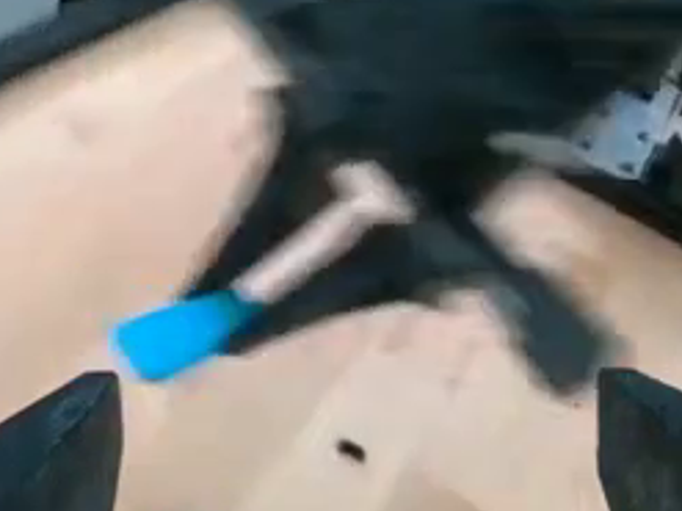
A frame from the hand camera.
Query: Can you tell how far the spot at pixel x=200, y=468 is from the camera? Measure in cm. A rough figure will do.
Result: 36 cm
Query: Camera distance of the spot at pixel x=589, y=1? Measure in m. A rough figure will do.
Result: 0.25 m
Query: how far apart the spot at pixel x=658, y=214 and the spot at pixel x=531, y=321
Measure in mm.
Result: 376 mm
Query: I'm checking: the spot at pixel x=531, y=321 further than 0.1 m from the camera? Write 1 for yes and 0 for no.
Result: 1
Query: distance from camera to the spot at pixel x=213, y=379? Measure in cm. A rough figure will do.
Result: 40 cm
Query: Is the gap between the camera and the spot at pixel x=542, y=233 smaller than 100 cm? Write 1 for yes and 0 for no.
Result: 1
